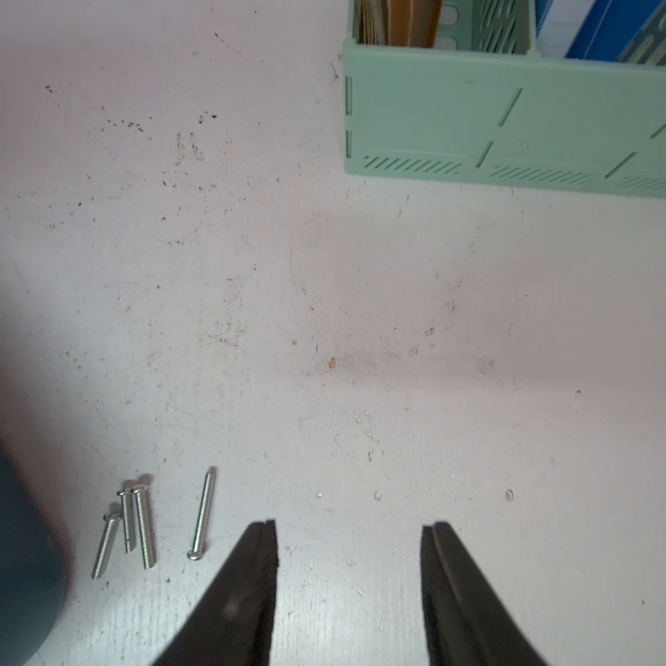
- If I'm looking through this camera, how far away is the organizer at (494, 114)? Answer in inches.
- The organizer at (494, 114) sits about 7.5 inches away.
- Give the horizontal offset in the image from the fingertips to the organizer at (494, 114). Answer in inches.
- My estimate is 2.7 inches right.
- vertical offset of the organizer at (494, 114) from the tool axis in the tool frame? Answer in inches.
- The organizer at (494, 114) is 3.8 inches up.
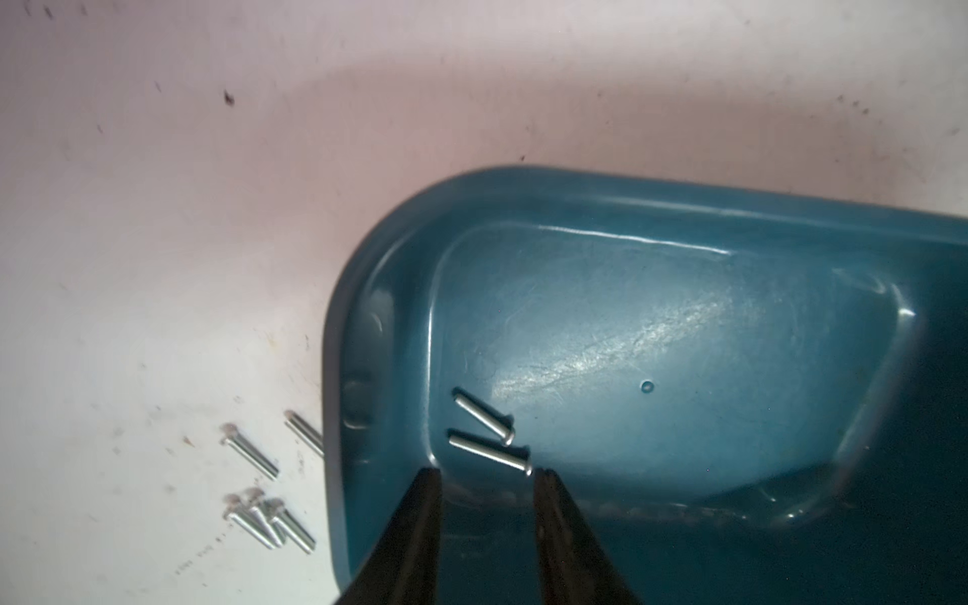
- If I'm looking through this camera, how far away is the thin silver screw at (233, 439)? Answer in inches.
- The thin silver screw at (233, 439) sits about 6.9 inches away.
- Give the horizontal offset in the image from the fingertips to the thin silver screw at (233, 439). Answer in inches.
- My estimate is 5.1 inches left.
